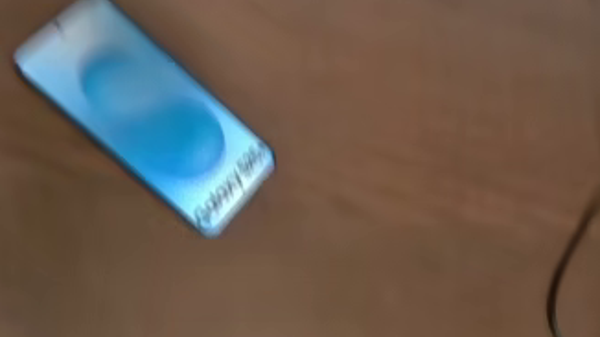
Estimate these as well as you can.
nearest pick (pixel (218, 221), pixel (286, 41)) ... pixel (218, 221)
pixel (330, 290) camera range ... 39 cm
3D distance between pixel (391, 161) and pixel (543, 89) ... 19 cm
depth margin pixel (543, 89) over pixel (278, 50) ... 11 cm
